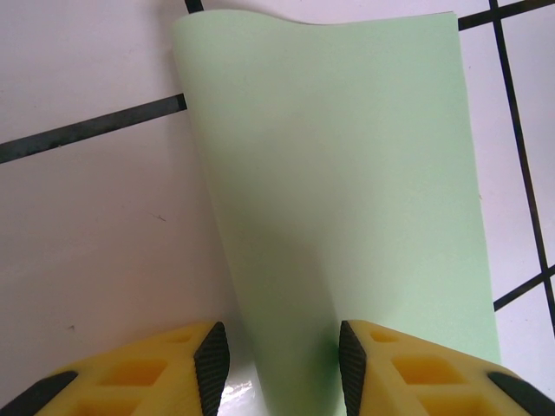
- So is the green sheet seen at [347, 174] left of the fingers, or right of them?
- right
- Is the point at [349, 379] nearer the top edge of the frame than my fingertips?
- no
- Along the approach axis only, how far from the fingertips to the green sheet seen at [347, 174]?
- 2.6 cm
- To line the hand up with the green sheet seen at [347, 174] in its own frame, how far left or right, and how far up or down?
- right 1.9 cm / up 3.7 cm
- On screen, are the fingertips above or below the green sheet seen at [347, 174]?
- below
